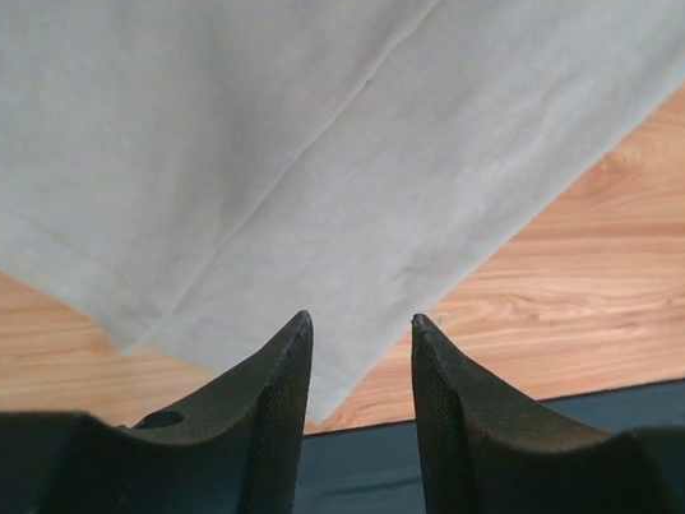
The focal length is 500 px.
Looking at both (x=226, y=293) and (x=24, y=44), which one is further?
(x=226, y=293)

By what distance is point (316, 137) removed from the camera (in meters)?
0.191

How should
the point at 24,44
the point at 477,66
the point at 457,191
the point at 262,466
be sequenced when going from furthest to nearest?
the point at 457,191 > the point at 477,66 > the point at 24,44 > the point at 262,466

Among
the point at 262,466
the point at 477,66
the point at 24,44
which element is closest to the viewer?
the point at 262,466

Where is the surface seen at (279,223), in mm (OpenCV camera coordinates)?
(-26, -14, 208)

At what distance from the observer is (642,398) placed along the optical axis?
0.340 meters

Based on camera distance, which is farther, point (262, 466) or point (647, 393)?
point (647, 393)

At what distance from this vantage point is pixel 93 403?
243 millimetres

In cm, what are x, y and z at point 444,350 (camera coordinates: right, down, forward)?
(2.3, 2.1, 11.1)

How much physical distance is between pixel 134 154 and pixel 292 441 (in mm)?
124

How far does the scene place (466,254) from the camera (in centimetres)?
23.6

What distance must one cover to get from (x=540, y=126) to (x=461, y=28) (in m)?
0.056

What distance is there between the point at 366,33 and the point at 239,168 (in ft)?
0.223

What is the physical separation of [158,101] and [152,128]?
1.0cm

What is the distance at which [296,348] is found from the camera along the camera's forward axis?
11.3 centimetres

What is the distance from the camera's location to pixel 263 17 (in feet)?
0.539

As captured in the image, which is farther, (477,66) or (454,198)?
(454,198)

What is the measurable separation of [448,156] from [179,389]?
0.170m

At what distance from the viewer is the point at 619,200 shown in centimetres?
23.8

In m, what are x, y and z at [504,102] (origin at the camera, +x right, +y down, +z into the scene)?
(0.065, -0.062, 0.196)

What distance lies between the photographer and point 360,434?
0.969 ft

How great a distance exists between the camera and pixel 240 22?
0.537ft
